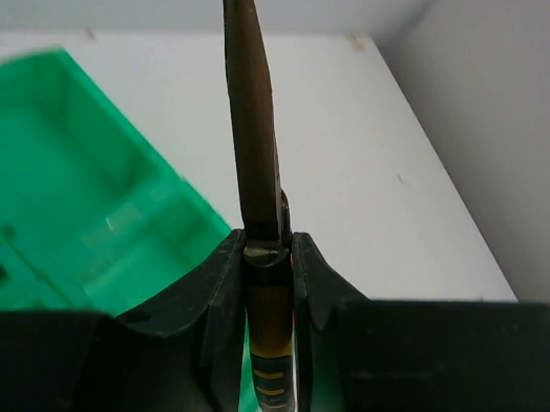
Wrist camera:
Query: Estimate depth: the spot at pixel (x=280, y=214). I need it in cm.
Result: 12 cm
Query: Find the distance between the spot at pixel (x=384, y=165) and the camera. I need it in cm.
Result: 56 cm
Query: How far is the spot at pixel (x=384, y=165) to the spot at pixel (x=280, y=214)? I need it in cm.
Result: 47 cm
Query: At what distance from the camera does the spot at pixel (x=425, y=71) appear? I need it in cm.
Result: 68 cm
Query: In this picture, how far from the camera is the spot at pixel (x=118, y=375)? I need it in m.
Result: 0.04 m
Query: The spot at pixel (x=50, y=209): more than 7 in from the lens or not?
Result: yes
